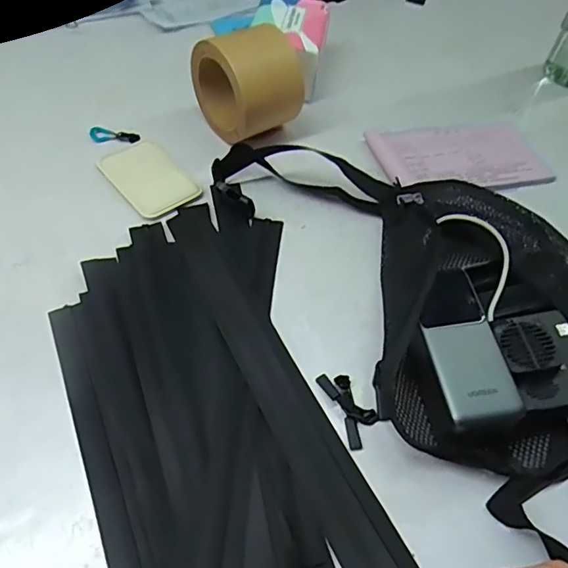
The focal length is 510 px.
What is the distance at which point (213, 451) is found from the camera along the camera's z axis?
35.9 centimetres

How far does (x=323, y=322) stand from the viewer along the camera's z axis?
440 mm

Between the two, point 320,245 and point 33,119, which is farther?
point 33,119

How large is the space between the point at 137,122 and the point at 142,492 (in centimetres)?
40.0

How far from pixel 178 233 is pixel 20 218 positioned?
0.487 ft

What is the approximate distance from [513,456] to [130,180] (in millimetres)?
420

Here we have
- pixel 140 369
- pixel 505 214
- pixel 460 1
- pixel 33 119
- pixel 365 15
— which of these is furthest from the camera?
pixel 460 1

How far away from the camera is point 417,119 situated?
2.736 feet

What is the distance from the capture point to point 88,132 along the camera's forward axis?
0.557 meters

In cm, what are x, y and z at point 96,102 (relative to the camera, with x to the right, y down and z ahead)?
(-21.6, -20.8, 59.1)

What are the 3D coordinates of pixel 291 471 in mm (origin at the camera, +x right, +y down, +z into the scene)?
(5, 131, 360)

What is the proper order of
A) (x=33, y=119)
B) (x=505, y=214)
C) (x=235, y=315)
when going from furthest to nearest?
(x=33, y=119) > (x=505, y=214) > (x=235, y=315)

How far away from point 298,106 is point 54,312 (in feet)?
1.032

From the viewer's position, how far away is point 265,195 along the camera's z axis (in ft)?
1.721

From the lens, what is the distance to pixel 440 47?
0.911 metres

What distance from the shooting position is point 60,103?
58.5 centimetres

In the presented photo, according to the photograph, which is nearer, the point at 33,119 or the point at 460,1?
the point at 33,119

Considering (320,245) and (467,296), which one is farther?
(320,245)

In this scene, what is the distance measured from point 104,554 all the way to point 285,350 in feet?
0.621

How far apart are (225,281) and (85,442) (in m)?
0.168

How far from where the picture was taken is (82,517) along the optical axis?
1.094 feet

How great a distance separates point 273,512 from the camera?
335mm

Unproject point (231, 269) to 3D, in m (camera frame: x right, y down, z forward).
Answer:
(-0.047, -0.013, 0.457)
